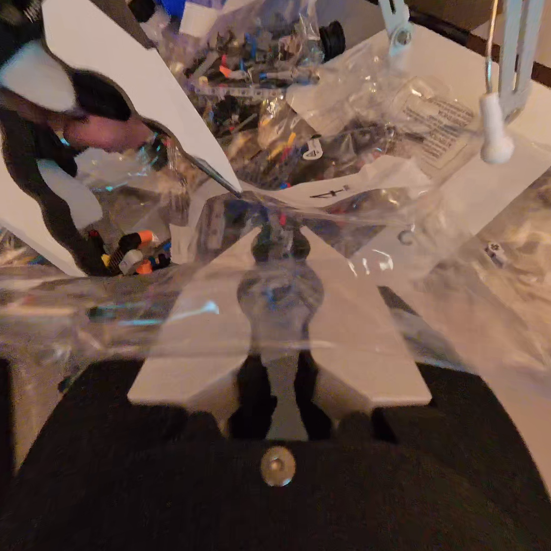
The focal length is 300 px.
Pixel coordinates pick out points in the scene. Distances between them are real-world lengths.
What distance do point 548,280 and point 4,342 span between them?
0.25 m

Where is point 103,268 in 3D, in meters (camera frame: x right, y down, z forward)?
(-0.080, -0.004, 0.142)

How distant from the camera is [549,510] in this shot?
50 millimetres

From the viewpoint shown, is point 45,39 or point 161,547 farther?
point 45,39

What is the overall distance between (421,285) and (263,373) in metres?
0.12

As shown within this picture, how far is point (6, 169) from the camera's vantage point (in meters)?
0.12

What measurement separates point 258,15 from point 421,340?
1.306 feet

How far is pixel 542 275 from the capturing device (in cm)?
17.8

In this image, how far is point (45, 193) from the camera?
0.434ft

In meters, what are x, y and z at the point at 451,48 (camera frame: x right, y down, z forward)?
(0.175, -0.225, 0.280)

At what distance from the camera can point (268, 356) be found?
20.8cm

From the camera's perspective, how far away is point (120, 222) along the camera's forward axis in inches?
11.14

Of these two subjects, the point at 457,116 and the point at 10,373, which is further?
the point at 10,373

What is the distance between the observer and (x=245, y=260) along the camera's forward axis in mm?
107

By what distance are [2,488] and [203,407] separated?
9.35 inches

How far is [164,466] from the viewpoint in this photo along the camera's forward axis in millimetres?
52

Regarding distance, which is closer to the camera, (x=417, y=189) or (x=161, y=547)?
(x=161, y=547)

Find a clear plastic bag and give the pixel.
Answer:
(369, 217)
